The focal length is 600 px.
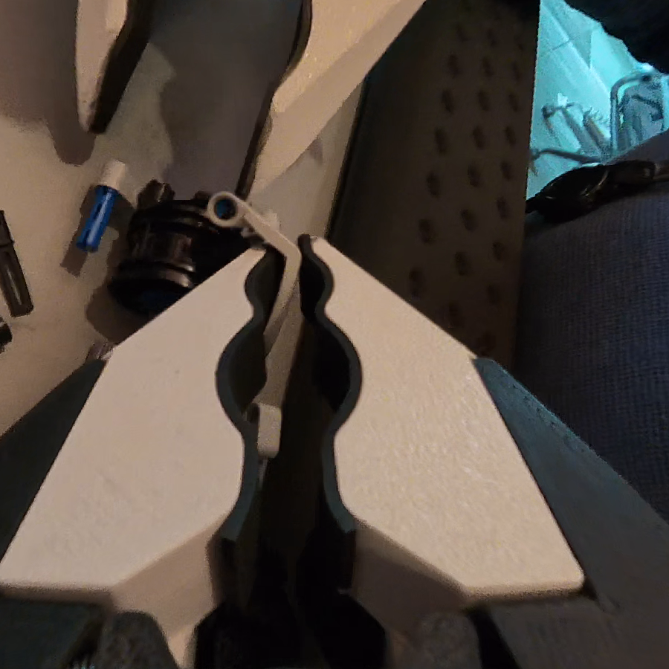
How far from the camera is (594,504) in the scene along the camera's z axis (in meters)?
0.075

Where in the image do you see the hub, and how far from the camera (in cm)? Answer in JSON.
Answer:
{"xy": [159, 250], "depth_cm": 13.2}

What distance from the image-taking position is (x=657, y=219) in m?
0.240

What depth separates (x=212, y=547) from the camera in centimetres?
6.9

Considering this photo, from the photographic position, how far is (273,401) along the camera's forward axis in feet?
0.591

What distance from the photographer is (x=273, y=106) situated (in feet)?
0.427

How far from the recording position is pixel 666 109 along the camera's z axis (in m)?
2.789

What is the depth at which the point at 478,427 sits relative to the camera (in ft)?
0.278
